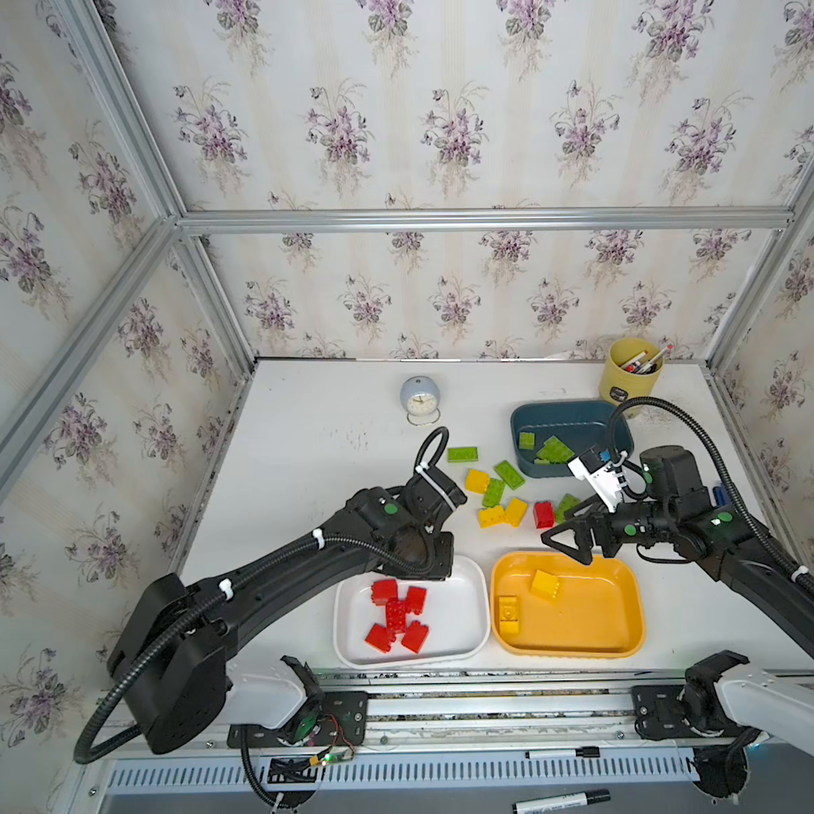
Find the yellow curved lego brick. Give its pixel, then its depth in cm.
(509, 602), 84.5 cm
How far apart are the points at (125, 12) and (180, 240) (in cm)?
34.9
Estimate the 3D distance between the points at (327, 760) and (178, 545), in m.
0.51
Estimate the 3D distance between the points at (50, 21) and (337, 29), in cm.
39.4
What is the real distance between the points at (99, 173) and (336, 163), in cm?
38.6
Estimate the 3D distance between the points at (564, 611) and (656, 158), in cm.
85.2
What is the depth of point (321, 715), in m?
0.73
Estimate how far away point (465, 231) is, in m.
1.06
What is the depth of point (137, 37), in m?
0.81
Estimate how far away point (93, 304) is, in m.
0.76
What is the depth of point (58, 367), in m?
0.67
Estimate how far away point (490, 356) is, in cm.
128.0
